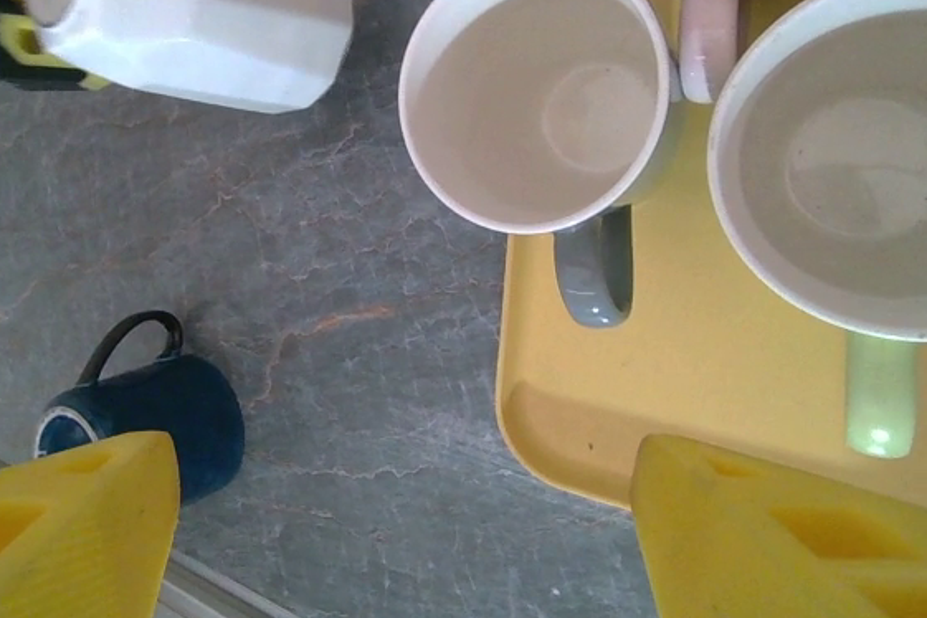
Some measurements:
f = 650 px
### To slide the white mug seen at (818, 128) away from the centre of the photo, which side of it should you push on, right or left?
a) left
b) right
a

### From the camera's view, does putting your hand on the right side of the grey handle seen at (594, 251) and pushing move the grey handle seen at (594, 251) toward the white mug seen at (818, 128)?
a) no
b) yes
a

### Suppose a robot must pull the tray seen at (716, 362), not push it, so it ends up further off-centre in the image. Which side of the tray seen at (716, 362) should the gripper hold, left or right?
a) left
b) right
b

